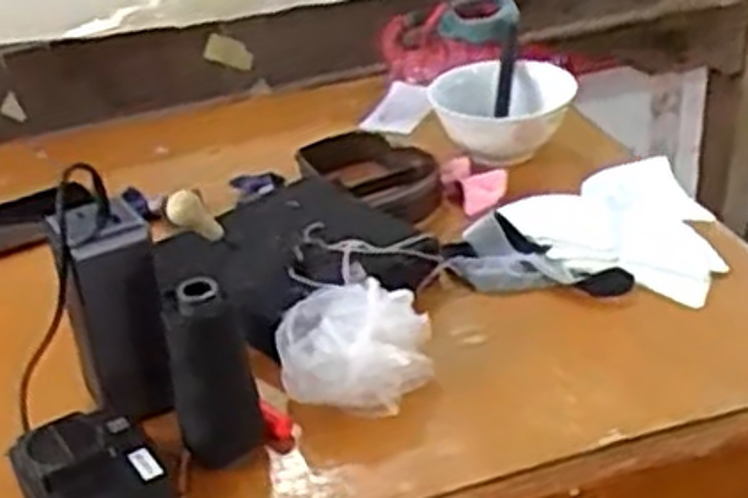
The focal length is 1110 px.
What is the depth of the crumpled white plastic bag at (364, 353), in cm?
67.8
